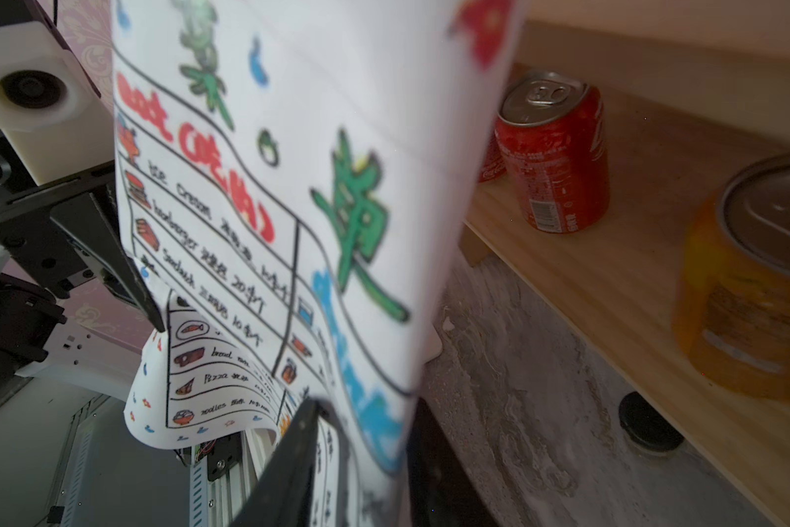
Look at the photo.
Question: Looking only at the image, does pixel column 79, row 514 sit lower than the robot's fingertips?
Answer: yes

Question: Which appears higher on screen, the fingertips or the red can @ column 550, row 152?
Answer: the red can @ column 550, row 152

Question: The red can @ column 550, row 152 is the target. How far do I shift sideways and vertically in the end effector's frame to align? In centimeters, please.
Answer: right by 12.0 cm and up by 3.4 cm

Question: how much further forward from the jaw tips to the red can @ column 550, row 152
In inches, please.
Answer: 5.8 in

